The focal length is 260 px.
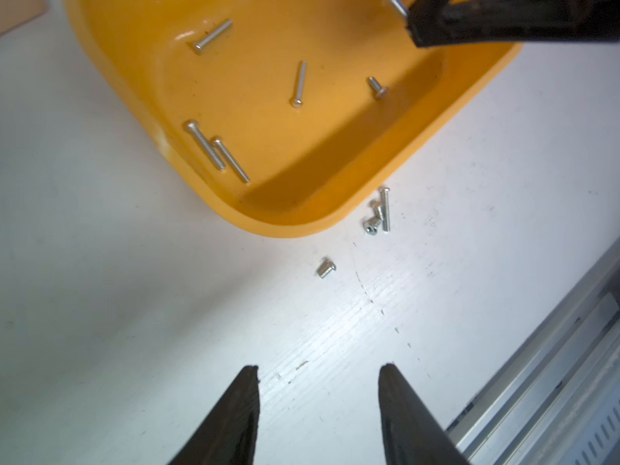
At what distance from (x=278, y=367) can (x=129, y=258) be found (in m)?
0.12

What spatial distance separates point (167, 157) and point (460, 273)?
228 mm

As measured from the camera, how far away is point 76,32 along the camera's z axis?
110mm

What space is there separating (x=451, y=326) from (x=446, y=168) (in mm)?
127

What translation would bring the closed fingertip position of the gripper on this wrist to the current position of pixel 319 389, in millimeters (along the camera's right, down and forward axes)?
(2, 57, 95)

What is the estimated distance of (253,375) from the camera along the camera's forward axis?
3.62 inches

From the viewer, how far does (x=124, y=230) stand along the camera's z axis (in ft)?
0.55

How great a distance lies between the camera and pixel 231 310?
179 mm

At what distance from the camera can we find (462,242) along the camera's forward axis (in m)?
0.22

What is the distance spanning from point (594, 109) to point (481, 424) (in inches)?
12.80

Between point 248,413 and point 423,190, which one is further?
point 423,190

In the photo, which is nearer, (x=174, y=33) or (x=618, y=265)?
(x=174, y=33)

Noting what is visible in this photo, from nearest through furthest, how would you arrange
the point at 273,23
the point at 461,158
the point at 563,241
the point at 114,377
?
the point at 114,377 < the point at 273,23 < the point at 461,158 < the point at 563,241

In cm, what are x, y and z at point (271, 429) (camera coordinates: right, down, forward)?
(-2.6, 12.7, 18.3)

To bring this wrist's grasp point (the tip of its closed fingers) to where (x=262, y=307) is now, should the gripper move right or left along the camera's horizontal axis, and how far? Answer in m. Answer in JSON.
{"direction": "left", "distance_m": 0.037}

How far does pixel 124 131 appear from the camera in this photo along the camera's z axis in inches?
6.69

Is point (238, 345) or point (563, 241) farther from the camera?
point (563, 241)

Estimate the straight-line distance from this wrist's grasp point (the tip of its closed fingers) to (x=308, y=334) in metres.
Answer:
0.10

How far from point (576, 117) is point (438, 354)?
27.5 cm

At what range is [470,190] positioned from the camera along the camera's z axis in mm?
226

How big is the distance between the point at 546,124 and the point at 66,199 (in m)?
0.40

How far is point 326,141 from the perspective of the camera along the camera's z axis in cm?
19.6

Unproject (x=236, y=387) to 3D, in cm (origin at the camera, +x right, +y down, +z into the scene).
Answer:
(-2.3, 4.6, 8.3)

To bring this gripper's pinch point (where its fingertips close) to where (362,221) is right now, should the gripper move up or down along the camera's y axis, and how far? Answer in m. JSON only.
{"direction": "up", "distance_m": 0.058}

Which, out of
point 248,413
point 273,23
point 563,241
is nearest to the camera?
point 248,413

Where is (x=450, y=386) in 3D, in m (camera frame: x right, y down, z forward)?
(0.118, 0.120, 0.214)

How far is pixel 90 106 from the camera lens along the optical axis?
0.547 ft
